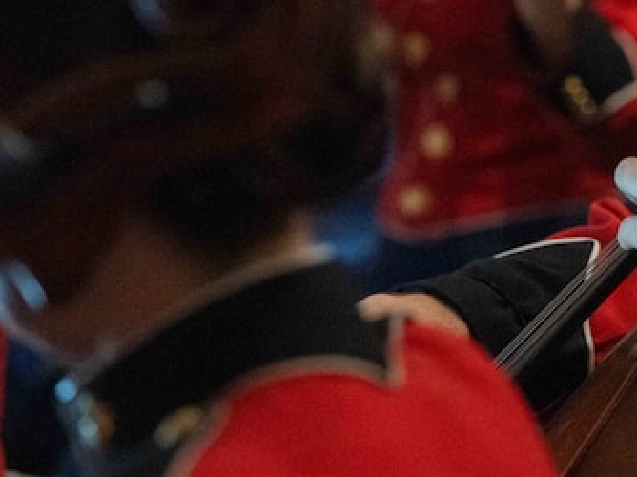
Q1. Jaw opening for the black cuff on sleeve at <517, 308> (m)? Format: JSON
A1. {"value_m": 0.12}

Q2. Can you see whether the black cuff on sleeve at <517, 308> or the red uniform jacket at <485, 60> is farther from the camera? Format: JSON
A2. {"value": "red uniform jacket"}

